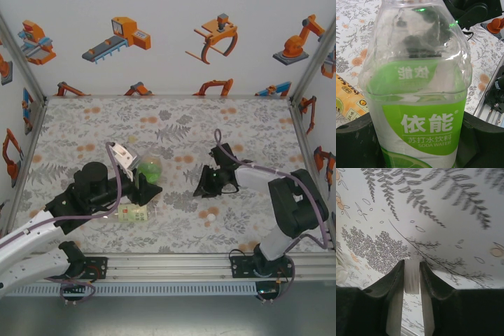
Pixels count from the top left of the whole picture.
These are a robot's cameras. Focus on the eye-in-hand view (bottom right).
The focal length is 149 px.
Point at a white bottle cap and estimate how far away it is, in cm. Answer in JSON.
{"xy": [412, 276], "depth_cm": 14.8}
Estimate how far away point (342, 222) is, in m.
0.19
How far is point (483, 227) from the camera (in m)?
0.09
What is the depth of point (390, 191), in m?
0.12
